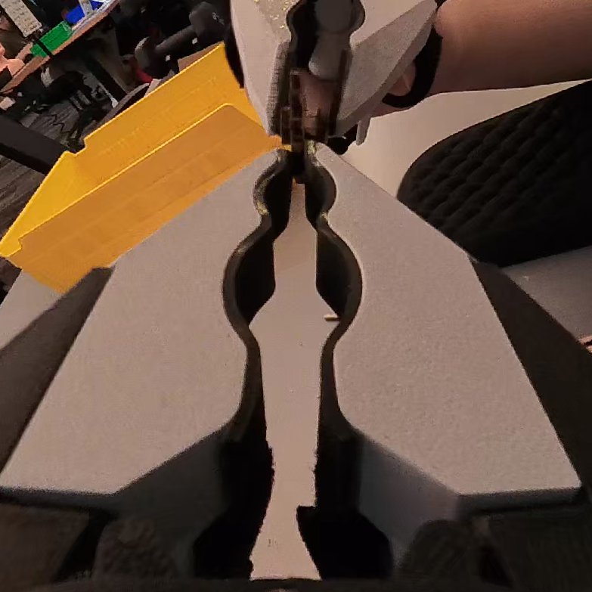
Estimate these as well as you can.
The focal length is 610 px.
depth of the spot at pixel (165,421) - 75 millimeters
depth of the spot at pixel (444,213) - 359 millimeters
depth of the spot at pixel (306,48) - 235 millimeters
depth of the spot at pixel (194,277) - 94 millimeters
